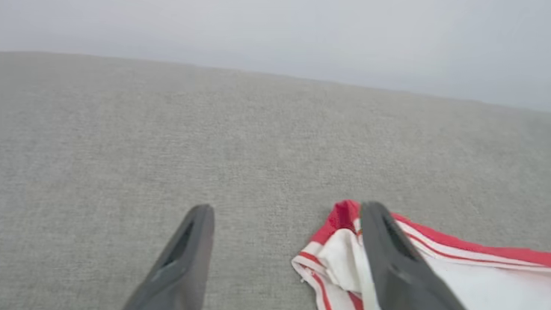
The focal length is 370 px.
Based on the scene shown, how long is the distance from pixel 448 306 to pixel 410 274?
0.010m

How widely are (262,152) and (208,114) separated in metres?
0.069

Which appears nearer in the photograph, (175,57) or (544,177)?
(544,177)

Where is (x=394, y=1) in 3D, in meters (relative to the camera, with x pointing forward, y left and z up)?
(0.520, -0.169, 0.221)

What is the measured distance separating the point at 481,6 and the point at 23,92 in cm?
59.8

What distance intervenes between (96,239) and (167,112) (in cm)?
13.7

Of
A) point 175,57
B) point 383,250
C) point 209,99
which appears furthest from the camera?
point 175,57

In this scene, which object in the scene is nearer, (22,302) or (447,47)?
(22,302)

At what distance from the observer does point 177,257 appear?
0.284 ft

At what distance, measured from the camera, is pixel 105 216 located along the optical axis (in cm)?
24.8

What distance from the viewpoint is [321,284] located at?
0.227 m

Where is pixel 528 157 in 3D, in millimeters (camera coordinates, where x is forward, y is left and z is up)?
(361, -256, -2)

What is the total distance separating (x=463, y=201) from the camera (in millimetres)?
296

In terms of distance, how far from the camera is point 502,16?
55.1cm

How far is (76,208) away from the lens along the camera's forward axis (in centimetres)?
25.1

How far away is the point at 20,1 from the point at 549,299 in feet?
2.036

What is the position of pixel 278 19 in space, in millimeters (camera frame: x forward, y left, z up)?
(522, -3, 192)

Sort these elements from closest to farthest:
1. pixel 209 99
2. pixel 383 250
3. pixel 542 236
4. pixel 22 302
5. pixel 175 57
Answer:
pixel 383 250
pixel 22 302
pixel 542 236
pixel 209 99
pixel 175 57

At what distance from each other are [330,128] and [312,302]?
0.172 m

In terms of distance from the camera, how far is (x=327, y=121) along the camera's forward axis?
35.5 centimetres

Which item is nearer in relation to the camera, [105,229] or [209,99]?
[105,229]

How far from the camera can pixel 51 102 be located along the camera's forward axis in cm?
33.3

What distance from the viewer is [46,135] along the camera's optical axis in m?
0.301
